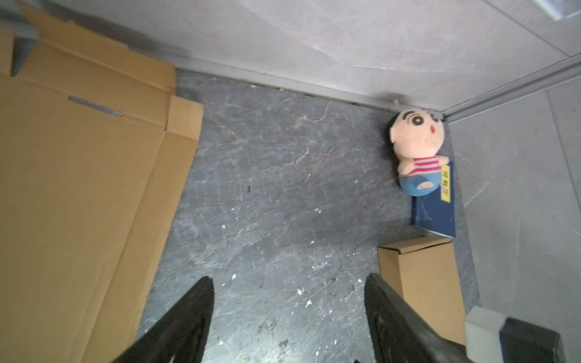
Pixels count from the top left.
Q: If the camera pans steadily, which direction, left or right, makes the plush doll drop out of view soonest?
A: left
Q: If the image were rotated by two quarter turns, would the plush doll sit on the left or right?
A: left
